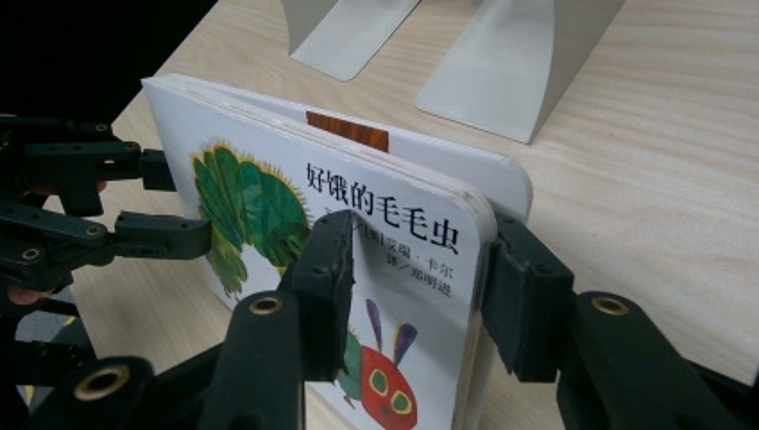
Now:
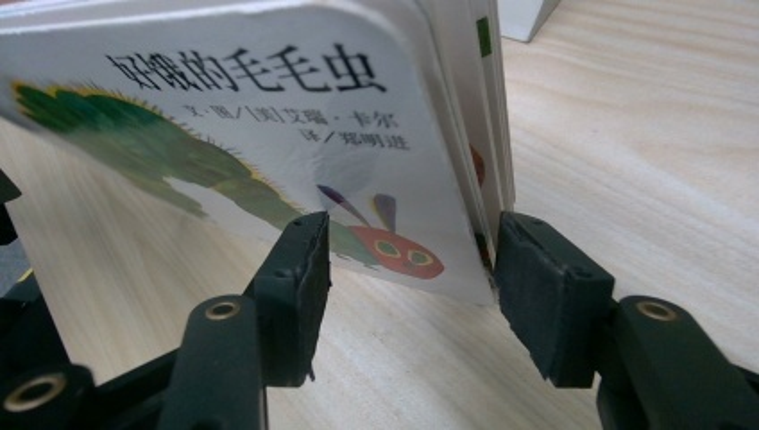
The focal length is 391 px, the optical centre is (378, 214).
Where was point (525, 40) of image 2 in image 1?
[526, 142]
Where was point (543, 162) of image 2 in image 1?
hidden
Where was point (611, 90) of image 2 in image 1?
[606, 194]
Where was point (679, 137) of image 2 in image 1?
[669, 243]
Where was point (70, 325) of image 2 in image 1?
hidden
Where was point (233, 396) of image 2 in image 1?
on the gripper
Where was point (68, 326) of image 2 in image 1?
hidden
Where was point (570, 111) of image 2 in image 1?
[569, 214]
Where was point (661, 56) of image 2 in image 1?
[649, 162]
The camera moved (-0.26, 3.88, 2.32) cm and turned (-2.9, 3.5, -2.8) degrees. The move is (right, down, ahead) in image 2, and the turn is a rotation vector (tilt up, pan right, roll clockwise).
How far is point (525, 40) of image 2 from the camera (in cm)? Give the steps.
In image 1: (526, 142)
Lens distortion: small
With the camera's turn undone = (526, 142) rotated by (2.9, -3.5, 2.8) degrees = (504, 130)
Parallax in y = 130 - 40 = 90 px
Pixels from centre = 130 - 214 = -84 px
Depth = (focal length · move down - pixels from centre · move ahead) / parallax = (391 · 3.88 - (-84) · 2.32) / 90 = (1517.08 - (-194.88)) / 90 = 1711.96 / 90 = 19.0 cm
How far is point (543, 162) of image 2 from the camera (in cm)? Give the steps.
In image 1: hidden, so can't triangulate
Depth ≈ 16.2 cm
